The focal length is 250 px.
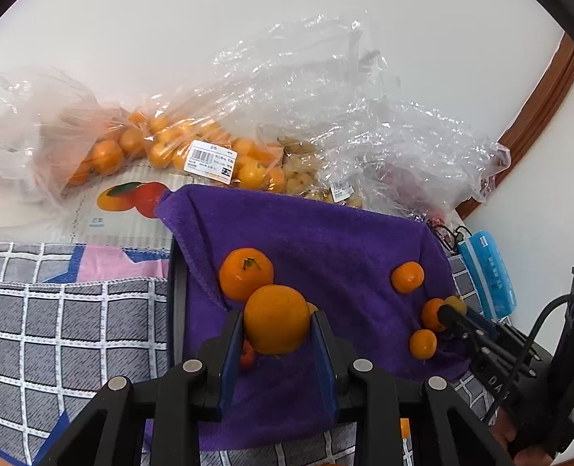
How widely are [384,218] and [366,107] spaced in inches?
5.46

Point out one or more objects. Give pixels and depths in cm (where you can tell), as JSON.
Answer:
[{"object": "stem", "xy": [249, 263], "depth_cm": 18.2}, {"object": "purple towel", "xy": [322, 248], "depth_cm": 26.7}, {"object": "checked cloth", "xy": [54, 330]}]

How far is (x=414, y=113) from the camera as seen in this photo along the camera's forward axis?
24.3 centimetres

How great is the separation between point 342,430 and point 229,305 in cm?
14.5

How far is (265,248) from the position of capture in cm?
23.8

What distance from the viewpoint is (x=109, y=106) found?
23.8 centimetres

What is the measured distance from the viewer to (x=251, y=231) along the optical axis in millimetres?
240

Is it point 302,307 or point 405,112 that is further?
point 405,112

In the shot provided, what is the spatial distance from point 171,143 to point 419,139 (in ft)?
0.94

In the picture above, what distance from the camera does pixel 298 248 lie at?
0.827ft

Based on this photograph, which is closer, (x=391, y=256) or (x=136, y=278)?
(x=136, y=278)

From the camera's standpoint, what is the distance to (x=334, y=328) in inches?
8.39

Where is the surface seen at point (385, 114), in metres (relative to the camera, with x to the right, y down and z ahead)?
(0.118, -0.144, 0.263)

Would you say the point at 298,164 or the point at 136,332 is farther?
the point at 298,164

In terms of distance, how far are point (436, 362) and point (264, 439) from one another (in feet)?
0.71

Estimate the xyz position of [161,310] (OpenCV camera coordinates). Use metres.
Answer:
(-0.096, 0.058, 0.171)

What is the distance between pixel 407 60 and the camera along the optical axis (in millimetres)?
288

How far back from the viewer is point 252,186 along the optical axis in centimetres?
26.6
